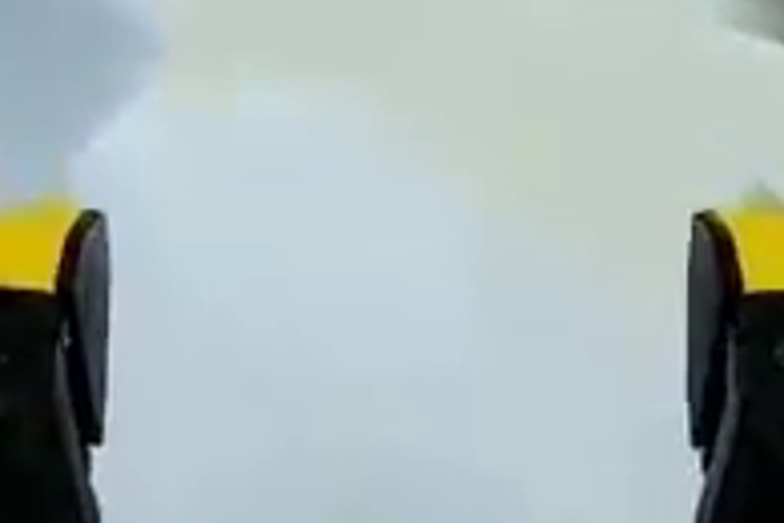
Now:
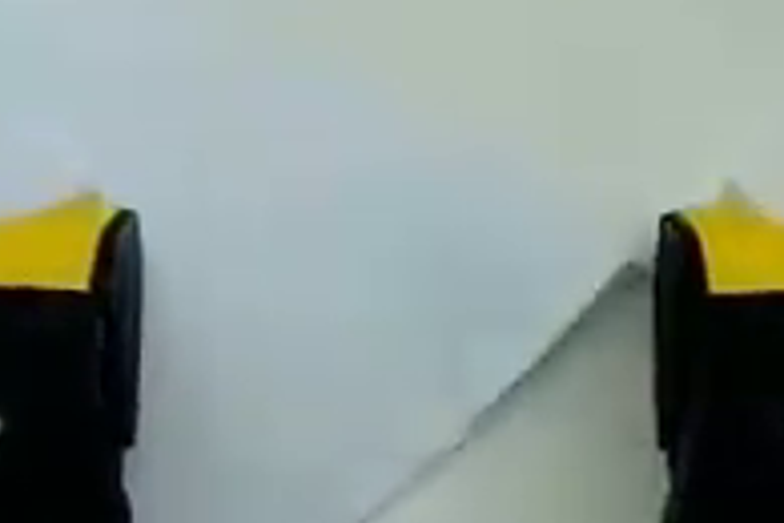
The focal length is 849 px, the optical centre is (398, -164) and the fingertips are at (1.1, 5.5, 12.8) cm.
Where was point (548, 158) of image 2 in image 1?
[658, 318]
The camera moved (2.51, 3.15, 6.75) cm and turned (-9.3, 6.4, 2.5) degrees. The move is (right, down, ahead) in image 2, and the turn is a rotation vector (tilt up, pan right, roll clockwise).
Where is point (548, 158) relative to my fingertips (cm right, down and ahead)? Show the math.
Same point in image 1: (658, 318)
Lens distortion: too large to triangulate
Depth by eye ≈ 14.1 cm
Right of the camera ≈ 2.7 cm
Down from the camera ≈ 5.7 cm
Offset = (right, down, depth) − fingertips = (2.7, 5.7, 14.1) − (1.1, 5.5, 12.8) = (1.6, 0.2, 1.3) cm
Between the fingers? maybe
